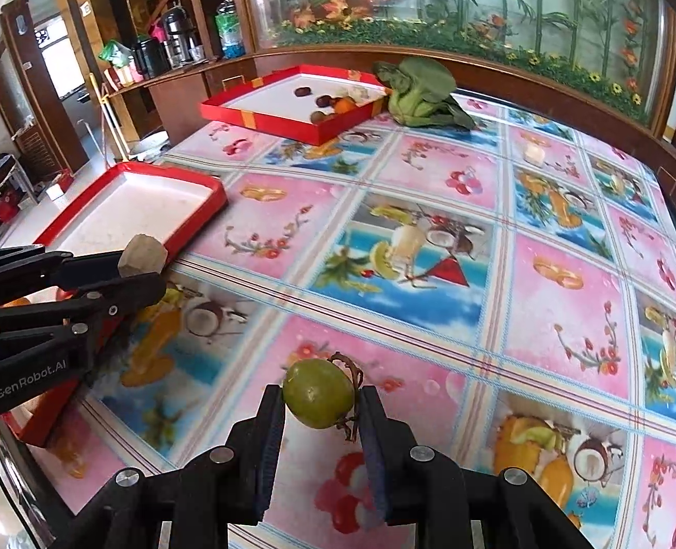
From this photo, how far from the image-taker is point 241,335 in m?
0.204

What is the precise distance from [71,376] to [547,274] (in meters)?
0.312

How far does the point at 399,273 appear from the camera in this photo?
0.233 m

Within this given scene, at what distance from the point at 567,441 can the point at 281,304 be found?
0.218 m

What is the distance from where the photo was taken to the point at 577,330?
19.0 cm

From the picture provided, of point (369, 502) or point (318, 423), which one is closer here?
point (318, 423)

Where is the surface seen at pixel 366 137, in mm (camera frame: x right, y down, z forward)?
(38, -178, 384)

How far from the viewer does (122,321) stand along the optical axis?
21.8 centimetres

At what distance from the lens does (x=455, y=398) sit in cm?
16.8

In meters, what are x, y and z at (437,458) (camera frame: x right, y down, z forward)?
(0.027, 0.047, 0.070)

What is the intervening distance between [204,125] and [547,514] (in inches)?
68.52

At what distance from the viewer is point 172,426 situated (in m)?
0.161

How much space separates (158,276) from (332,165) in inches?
9.47

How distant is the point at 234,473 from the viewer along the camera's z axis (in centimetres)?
6.6

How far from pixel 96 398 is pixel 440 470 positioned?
234mm

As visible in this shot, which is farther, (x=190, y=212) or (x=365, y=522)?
(x=190, y=212)

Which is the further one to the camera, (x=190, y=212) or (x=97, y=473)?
(x=190, y=212)

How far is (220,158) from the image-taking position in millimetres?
378

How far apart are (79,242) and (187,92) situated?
53.96 inches

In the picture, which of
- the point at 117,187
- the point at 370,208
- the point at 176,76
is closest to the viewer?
the point at 370,208

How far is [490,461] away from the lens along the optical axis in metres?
0.141

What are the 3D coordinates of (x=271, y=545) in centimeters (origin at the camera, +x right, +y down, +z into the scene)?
(-3.2, 13.7, 11.5)

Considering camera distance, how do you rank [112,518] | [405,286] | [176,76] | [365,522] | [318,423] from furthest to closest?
1. [176,76]
2. [405,286]
3. [365,522]
4. [318,423]
5. [112,518]
